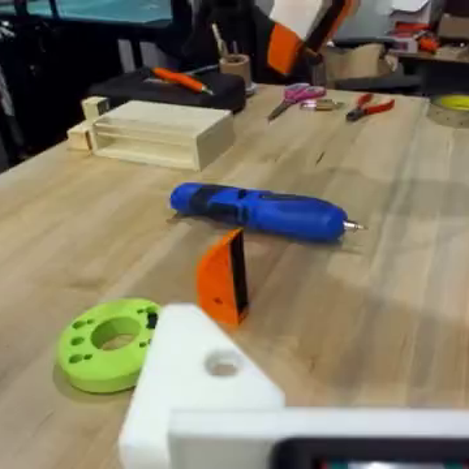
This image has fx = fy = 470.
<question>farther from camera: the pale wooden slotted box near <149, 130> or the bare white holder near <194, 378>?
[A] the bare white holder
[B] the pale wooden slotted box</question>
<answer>B</answer>
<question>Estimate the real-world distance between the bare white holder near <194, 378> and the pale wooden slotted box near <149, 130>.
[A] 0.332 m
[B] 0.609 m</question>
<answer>B</answer>
